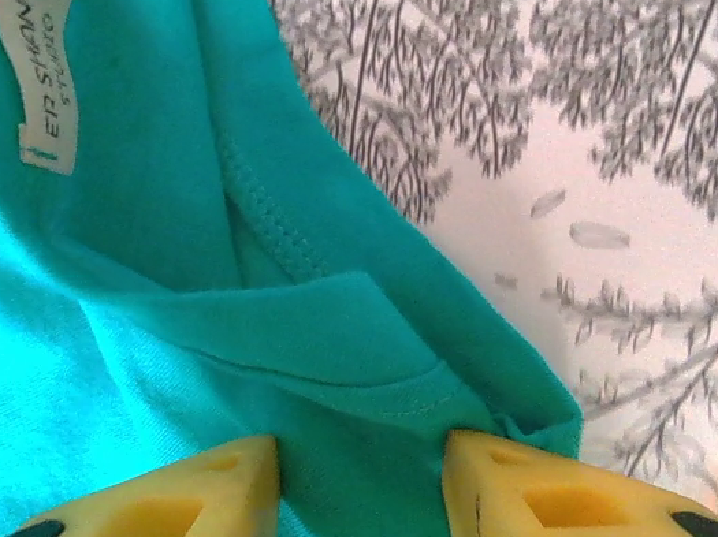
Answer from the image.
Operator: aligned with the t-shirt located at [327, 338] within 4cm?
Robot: yes
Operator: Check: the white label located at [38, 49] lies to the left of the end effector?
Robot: yes
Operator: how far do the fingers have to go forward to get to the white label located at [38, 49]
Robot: 3cm
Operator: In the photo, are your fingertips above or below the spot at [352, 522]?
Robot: above
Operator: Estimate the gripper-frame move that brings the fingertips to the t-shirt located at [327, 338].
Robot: left 1cm; up 2cm; forward 1cm
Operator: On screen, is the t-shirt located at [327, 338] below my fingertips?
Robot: no
